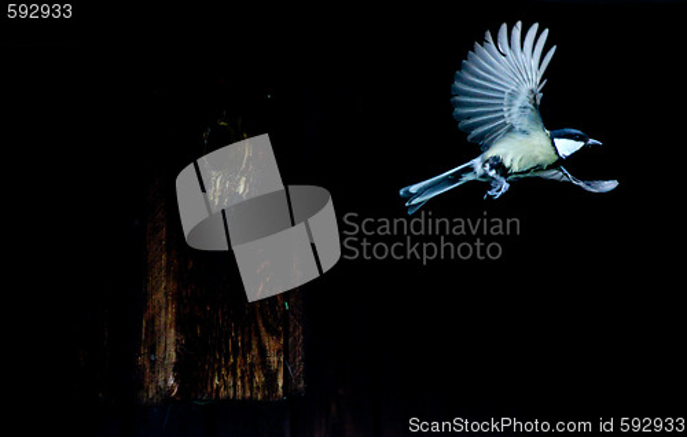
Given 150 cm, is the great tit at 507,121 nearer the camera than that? Yes
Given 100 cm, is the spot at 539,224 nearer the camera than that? Yes
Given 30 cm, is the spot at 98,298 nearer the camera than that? No
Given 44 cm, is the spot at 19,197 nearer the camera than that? No
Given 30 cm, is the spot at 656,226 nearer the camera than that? No
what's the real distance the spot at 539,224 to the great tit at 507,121 7.8 cm
